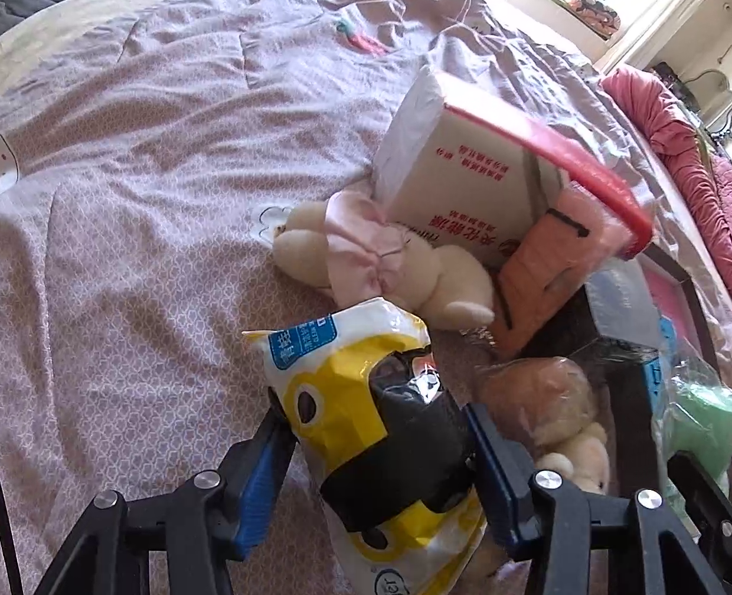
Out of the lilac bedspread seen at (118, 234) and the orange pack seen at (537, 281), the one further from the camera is the orange pack.
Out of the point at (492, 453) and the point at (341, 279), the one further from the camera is the point at (341, 279).
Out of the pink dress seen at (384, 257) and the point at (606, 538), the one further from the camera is the pink dress seen at (384, 257).
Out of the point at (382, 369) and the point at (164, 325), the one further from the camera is the point at (164, 325).
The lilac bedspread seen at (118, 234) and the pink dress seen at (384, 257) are 5 inches apart.
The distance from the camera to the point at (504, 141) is 6 inches.
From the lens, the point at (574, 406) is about 5 inches away.
